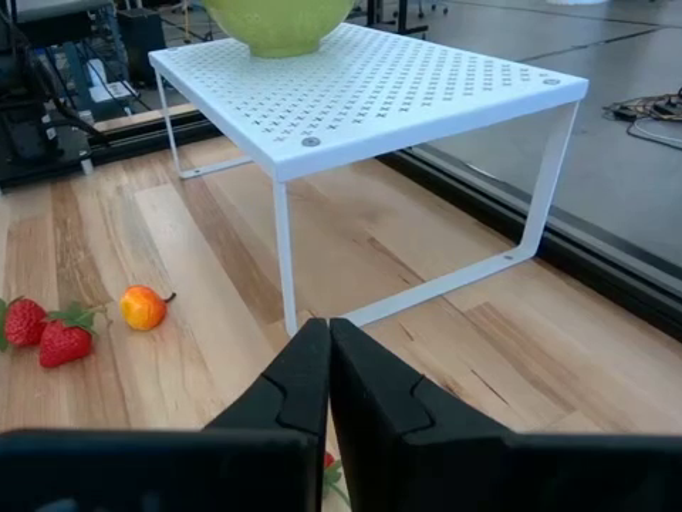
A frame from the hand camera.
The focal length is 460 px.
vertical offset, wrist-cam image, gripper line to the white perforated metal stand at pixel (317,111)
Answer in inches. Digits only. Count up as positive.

1.6

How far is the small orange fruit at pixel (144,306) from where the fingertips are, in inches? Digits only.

9.7

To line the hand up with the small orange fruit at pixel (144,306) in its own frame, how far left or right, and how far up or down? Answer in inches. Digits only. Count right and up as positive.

(-4.4, -3.6)

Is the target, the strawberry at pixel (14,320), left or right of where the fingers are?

left

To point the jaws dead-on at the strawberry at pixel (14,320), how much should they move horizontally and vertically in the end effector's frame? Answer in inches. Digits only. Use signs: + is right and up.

(-7.9, -3.8)

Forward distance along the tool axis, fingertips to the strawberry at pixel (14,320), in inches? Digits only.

7.3

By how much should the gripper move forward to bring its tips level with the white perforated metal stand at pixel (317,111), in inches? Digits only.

7.8

